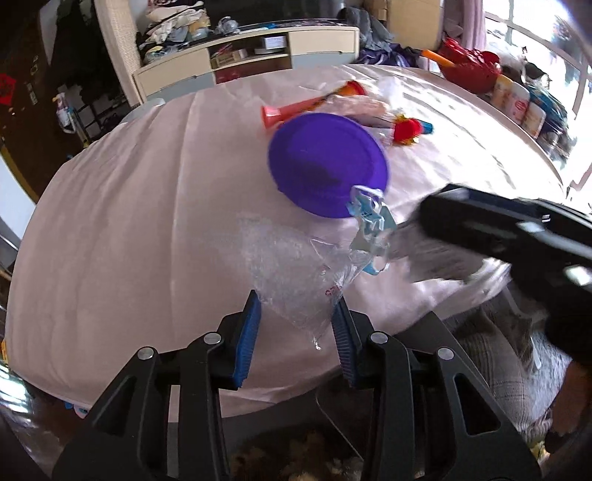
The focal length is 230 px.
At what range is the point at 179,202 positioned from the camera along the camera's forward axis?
0.18 meters

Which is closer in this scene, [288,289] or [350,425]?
[288,289]

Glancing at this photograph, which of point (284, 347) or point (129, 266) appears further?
point (129, 266)

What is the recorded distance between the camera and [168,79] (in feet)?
3.20

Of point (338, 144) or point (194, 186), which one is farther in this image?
point (194, 186)

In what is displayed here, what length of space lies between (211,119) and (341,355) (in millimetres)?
319

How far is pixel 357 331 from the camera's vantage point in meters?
0.08

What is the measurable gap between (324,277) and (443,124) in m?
0.30

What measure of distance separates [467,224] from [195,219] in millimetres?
174

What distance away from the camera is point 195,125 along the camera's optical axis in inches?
10.50

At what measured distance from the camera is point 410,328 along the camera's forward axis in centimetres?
12.3

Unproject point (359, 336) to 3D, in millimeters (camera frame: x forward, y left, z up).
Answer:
(78, -24, -37)

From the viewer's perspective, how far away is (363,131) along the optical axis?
5.06 inches

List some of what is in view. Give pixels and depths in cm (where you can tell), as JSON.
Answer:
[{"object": "clear plastic bag", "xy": [296, 270]}, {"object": "purple bowl", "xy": [327, 165], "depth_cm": 13.8}]

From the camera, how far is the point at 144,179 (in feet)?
0.69

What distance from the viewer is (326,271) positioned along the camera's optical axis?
0.10m

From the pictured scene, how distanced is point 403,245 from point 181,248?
144mm

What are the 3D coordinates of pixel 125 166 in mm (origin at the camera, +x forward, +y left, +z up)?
(237, 236, 99)
